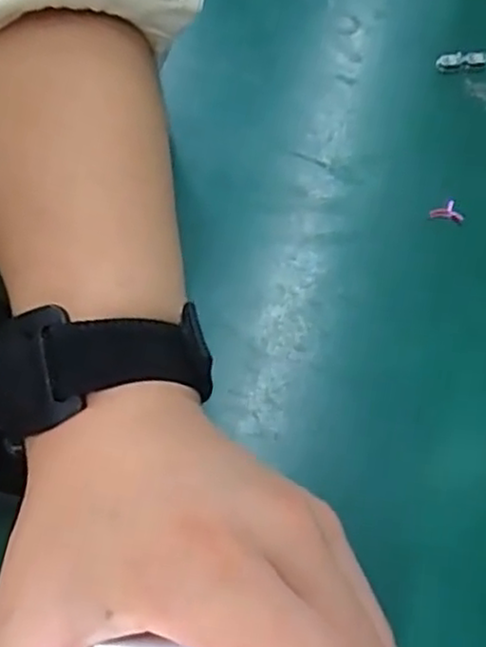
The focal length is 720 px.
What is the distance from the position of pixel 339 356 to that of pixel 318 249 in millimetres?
48

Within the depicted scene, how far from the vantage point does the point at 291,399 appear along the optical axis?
28.3 centimetres

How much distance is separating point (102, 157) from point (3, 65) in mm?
47

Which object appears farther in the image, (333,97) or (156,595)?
(333,97)

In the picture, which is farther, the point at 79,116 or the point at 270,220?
the point at 270,220

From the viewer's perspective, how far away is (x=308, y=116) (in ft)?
1.09

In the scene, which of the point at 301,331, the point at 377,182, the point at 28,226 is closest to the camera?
the point at 28,226

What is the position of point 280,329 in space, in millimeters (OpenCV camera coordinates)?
(15, 2, 290)

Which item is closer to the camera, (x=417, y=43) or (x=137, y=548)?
(x=137, y=548)

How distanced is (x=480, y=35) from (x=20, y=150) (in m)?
0.24

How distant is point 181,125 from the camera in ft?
1.06

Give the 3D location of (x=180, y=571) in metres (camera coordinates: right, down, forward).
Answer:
(-0.013, 0.053, 0.152)

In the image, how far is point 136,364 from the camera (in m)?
0.21

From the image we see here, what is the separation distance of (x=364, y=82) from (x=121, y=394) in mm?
219

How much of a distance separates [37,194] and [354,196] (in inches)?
5.82

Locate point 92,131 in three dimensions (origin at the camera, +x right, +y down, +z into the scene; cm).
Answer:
(-5.0, -6.5, 24.2)

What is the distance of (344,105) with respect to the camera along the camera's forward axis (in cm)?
33.8

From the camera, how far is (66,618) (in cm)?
16.5

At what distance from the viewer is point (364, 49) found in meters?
0.35

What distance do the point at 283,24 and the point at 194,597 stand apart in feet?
0.99

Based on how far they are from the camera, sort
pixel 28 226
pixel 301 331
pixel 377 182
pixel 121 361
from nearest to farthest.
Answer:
pixel 121 361
pixel 28 226
pixel 301 331
pixel 377 182

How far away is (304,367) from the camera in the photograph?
0.942ft

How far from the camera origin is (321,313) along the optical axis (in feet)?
0.97
